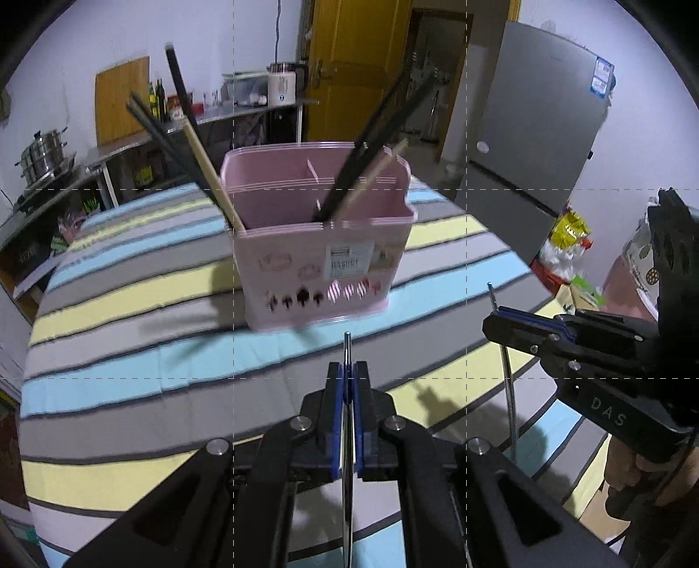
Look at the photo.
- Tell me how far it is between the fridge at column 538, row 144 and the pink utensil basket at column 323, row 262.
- 110.8cm
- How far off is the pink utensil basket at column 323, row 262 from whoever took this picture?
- 20.4cm
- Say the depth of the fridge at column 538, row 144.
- 72.7cm
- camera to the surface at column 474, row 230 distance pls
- 38.9cm
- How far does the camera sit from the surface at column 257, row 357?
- 22.2cm
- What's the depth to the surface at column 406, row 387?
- 22.1cm
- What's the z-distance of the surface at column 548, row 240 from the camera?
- 101.8cm
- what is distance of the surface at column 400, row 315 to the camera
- 27.0cm
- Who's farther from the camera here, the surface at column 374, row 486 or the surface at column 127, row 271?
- the surface at column 127, row 271
